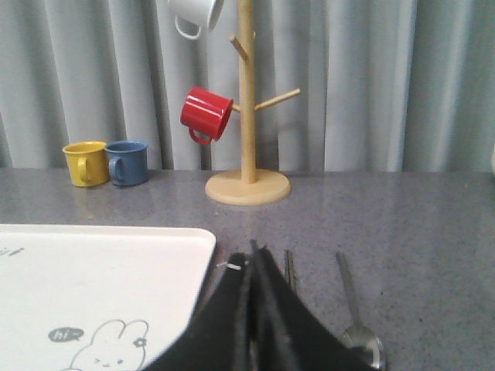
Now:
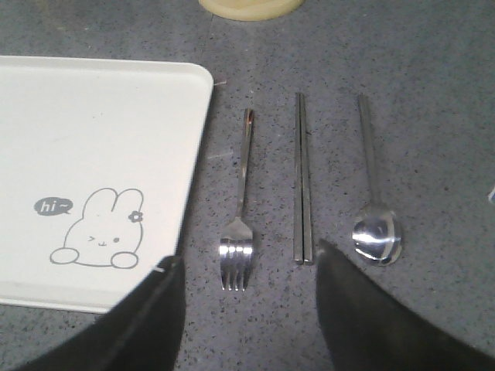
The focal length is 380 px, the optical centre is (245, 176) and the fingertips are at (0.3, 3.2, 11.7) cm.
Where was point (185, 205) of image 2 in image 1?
[185, 332]
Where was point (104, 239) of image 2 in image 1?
[108, 362]
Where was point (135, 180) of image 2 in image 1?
[143, 313]
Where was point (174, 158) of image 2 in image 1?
[178, 296]
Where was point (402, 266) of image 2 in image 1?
out of view
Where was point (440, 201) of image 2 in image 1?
[416, 330]
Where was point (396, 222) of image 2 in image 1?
[380, 348]
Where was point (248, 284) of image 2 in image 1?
out of view
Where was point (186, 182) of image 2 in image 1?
[188, 315]
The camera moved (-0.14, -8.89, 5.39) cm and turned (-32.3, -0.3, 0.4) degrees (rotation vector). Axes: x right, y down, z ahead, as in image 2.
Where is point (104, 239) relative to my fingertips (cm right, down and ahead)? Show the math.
Match in image 1: (108, 362)
Lens distortion: small
Without the rotation = (108, 362) rotated by (32.3, 0.3, -0.4) degrees = (124, 135)
Shift in y = 135 - 239 = -104 px
Pixels from centre = 135 - 176 = -41 px
Depth = (focal length × move down - pixels from centre × move ahead) / shift = (380 × (-8.89) - (-41) × 5.39) / (-104) = (-3378.2 - (-220.99)) / (-104) = -3157.21 / (-104) = 30.4 cm
Right of the camera = (x - centre x) × depth / focal length = (104 - 245) × 30.4 / 380 = -11.3 cm
Down from the camera = (y - centre y) × depth / focal length = (239 - 176) × 30.4 / 380 = 5.0 cm
From the fingertips = (right, down, depth) - fingertips = (-11.3, 5.0, 30.4) - (0.3, 3.2, 11.7) = (-11.6, 1.8, 18.7) cm
Between the fingers? no
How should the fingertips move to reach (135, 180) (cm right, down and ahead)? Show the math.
Match in image 1: (143, 313)
Lens distortion: small
Without the rotation = (143, 313) rotated by (32.3, 0.3, -0.4) degrees = (149, 93)
Shift in y = 93 - 180 = -87 px
Pixels from centre = 93 - 176 = -83 px
Depth = (focal length × move down - pixels from centre × move ahead) / shift = (380 × (-8.89) - (-83) × 5.39) / (-87) = (-3378.2 - (-447.37)) / (-87) = -2930.83 / (-87) = 33.7 cm
Right of the camera = (x - centre x) × depth / focal length = (135 - 245) × 33.7 / 380 = -9.8 cm
Down from the camera = (y - centre y) × depth / focal length = (180 - 176) × 33.7 / 380 = 0.4 cm
From the fingertips = (right, down, depth) - fingertips = (-9.8, 0.4, 33.7) - (0.3, 3.2, 11.7) = (-10.1, -2.8, 22.0) cm
Between the fingers? no
